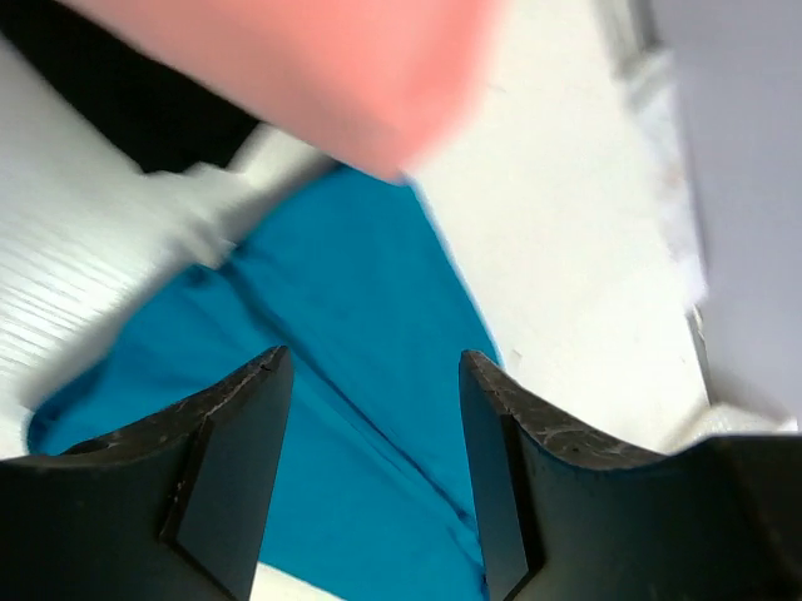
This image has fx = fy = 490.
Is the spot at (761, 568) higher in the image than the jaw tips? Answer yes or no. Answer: No
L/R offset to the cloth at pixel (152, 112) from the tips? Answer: 7.2 centimetres to the left
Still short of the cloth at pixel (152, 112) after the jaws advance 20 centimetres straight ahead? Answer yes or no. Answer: No
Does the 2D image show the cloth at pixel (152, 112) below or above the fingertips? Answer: Above
